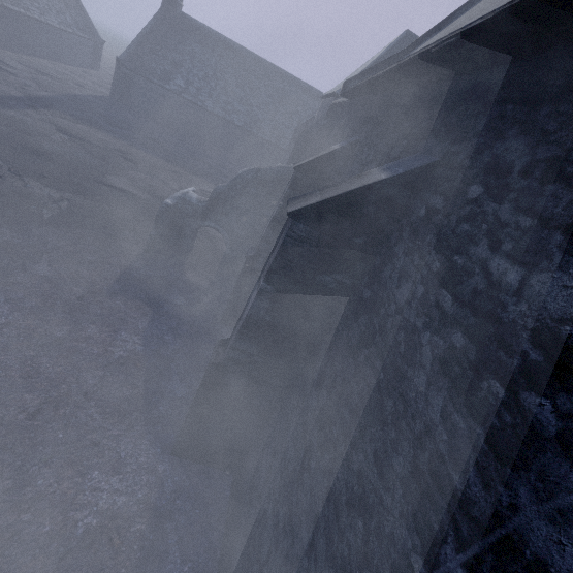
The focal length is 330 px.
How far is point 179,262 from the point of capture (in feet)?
37.6

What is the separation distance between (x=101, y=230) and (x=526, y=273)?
468 inches

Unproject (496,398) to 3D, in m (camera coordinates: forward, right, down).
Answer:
(1.74, 1.11, 0.60)

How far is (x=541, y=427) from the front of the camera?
148 centimetres

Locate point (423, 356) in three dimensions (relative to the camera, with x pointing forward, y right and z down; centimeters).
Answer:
(242, 101, 52)

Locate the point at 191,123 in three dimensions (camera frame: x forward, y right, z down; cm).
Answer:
(3181, -899, -1537)

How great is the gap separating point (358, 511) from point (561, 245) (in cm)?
217

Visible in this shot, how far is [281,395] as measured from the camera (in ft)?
16.6

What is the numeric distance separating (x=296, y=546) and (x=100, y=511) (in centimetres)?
335

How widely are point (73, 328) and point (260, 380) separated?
4.80m

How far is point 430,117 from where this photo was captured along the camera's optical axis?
4.17 metres

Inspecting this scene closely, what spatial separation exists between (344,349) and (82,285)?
751 centimetres

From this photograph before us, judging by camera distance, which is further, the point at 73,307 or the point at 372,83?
the point at 73,307

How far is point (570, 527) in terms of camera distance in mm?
1231

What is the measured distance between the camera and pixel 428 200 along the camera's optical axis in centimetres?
332

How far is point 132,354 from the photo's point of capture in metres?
7.24

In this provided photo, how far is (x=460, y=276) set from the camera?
2.41 m

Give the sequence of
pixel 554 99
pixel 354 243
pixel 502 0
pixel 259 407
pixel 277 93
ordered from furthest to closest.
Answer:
1. pixel 277 93
2. pixel 502 0
3. pixel 259 407
4. pixel 354 243
5. pixel 554 99

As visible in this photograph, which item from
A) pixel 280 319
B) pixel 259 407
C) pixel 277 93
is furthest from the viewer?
pixel 277 93

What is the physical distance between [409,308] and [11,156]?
1575cm

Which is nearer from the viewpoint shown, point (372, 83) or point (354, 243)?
point (354, 243)

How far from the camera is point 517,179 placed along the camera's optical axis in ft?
7.51

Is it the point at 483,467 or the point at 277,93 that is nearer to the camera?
the point at 483,467
